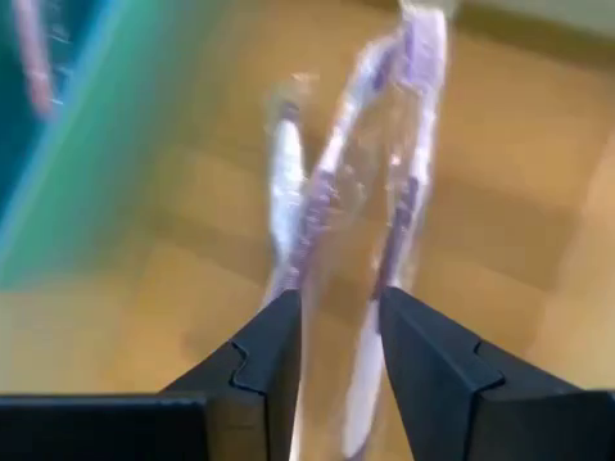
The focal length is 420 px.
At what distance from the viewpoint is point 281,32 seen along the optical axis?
7.59 inches

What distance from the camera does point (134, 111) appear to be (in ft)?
0.66

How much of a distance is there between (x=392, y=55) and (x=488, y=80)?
0.151 feet

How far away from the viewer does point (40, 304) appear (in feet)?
0.65

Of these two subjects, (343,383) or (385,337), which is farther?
(343,383)

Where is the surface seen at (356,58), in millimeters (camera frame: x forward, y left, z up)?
(184, -22, 76)

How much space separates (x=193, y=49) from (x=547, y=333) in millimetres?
198

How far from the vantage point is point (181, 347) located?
0.18m

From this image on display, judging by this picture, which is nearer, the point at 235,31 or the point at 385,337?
the point at 385,337

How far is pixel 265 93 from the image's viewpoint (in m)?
0.19

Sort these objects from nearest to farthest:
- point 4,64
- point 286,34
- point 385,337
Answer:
point 385,337 → point 286,34 → point 4,64

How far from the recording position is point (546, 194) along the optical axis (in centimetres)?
16.3

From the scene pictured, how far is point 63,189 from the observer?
7.97 inches

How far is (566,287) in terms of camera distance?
158mm

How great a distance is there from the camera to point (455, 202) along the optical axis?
0.545 ft

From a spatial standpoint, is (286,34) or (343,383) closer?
(343,383)

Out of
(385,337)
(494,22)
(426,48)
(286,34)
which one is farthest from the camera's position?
(286,34)

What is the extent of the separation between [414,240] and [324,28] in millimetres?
105

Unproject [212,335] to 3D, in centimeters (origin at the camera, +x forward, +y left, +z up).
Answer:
(17.9, 4.1, -4.5)

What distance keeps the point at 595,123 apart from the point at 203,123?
16.4cm

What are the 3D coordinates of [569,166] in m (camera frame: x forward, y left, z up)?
(0.163, -0.103, 0.025)

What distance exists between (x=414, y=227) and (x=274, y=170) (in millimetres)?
63

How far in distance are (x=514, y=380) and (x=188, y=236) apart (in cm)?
15.4
